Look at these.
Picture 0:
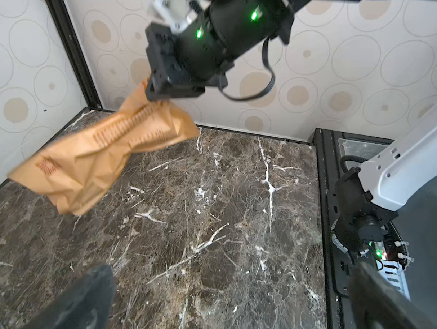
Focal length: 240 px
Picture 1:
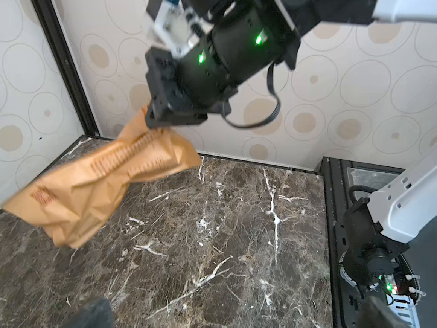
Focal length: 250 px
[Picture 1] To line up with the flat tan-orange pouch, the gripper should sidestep left.
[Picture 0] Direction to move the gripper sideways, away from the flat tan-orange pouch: right.
